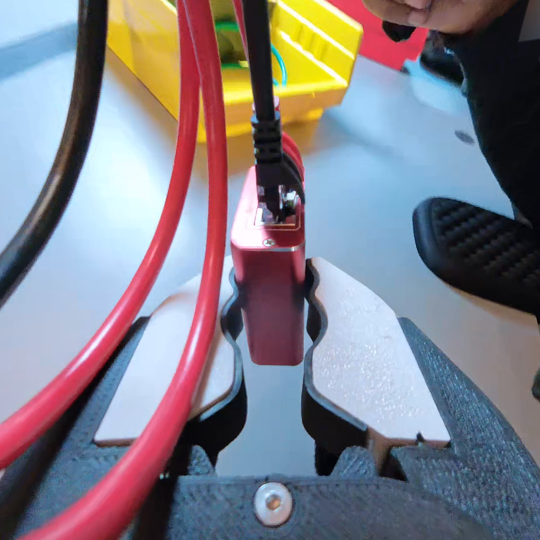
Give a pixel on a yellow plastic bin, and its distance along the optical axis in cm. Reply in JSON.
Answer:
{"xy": [307, 65], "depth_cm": 42.1}

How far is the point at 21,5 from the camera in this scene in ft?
1.357

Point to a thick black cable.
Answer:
(74,148)

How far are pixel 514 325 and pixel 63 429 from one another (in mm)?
357

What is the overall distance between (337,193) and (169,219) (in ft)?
0.922

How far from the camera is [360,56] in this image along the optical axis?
24.69 inches

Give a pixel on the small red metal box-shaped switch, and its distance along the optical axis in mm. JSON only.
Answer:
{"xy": [272, 298], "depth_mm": 112}

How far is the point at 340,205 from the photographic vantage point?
33.7 cm

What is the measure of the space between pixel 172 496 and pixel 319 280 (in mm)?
75

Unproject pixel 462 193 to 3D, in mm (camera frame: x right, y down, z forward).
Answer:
(250, -96, 416)

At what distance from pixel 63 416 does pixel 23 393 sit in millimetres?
143

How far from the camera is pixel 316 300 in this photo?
0.100 metres

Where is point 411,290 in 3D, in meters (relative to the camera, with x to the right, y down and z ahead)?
(0.129, 0.020, 0.290)

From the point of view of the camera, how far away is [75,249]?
231 mm

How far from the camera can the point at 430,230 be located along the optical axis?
1.060ft

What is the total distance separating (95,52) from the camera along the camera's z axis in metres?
0.072

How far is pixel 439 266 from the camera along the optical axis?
0.303 metres
